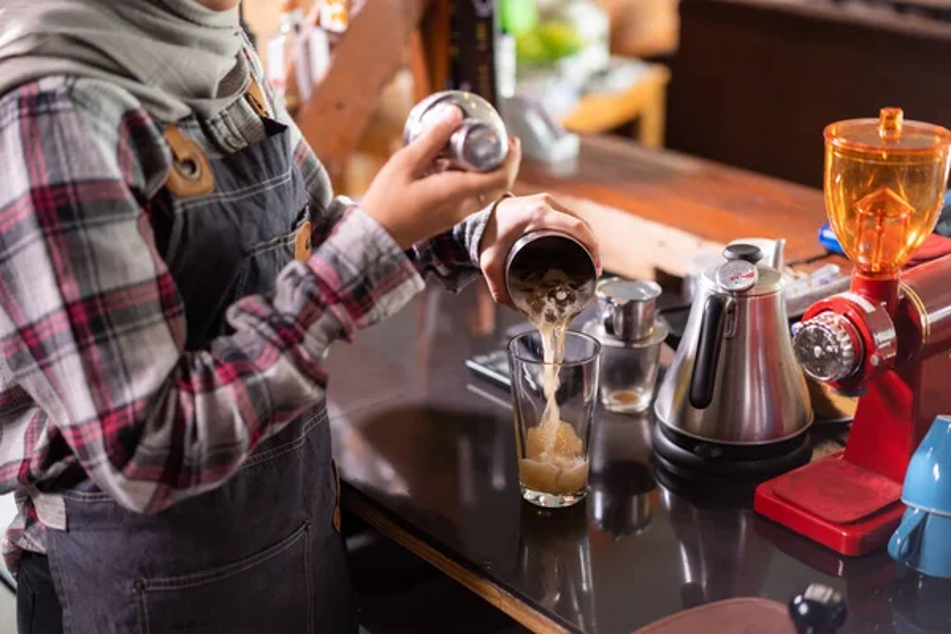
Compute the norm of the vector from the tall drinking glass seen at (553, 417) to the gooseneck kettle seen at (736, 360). The tall drinking glass seen at (553, 417) and the gooseneck kettle seen at (736, 360) are 18 centimetres apart.
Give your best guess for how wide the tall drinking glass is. The real-world width of the tall drinking glass is close to 7 centimetres.
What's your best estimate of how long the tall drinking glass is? The real-world length of the tall drinking glass comes to approximately 16 centimetres.
